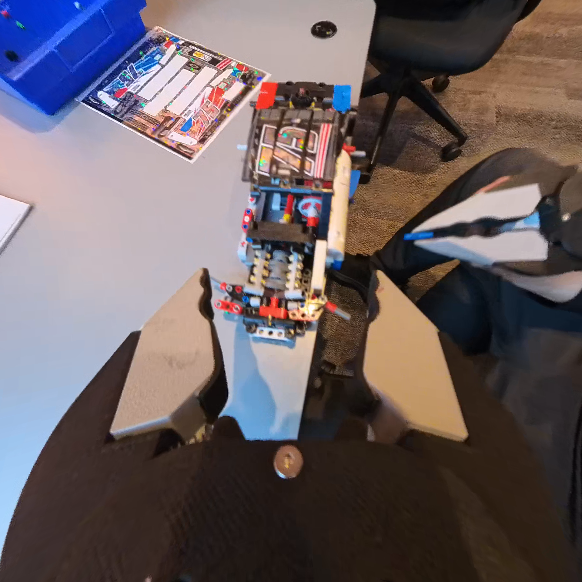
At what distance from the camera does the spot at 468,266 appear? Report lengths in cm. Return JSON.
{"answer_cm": 44.1}
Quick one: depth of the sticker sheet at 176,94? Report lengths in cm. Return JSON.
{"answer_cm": 31.2}
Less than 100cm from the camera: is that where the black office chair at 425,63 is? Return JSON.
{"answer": true}
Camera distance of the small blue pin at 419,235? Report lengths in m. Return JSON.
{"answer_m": 0.221}
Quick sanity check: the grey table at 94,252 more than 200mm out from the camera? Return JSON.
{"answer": true}
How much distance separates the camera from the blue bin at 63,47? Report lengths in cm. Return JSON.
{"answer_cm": 28.0}
